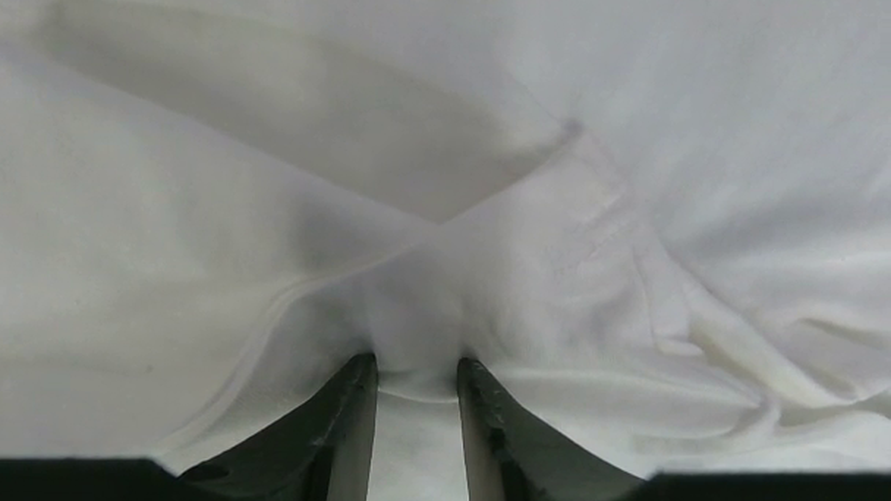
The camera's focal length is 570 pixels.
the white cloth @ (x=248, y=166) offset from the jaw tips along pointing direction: 20 millimeters.
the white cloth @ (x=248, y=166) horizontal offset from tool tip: 36 millimeters left.
